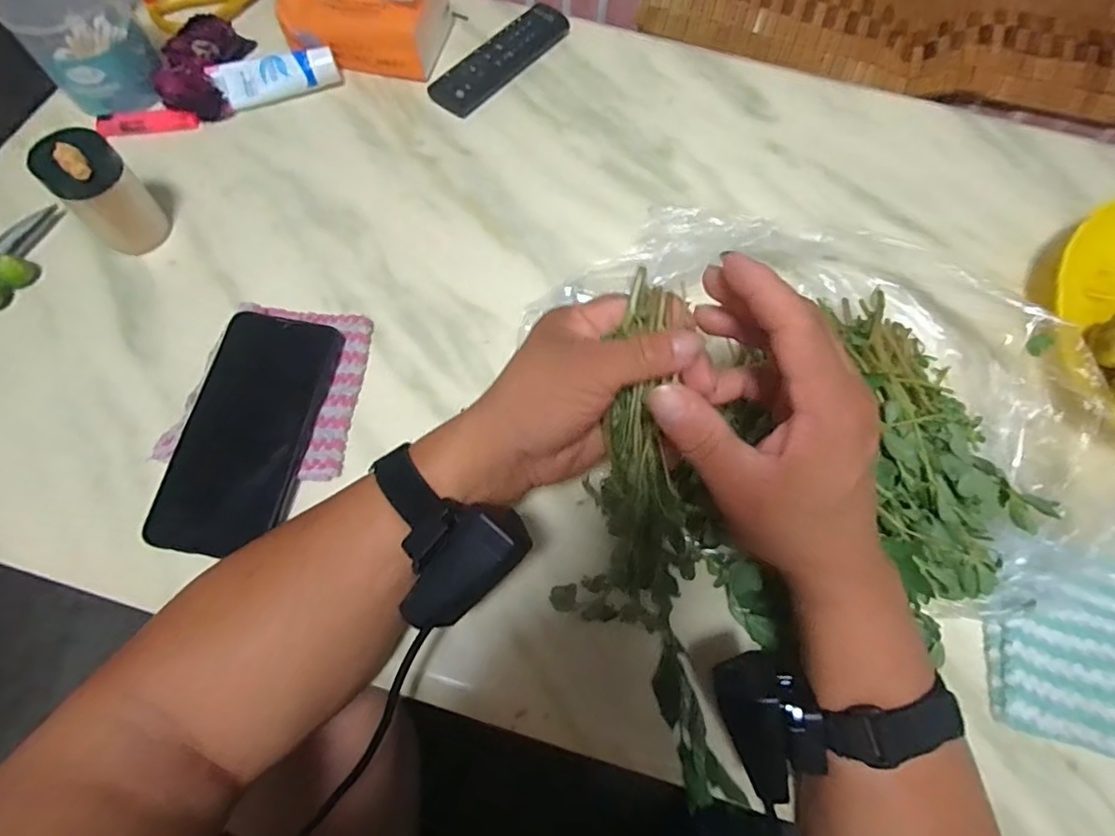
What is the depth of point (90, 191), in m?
0.384
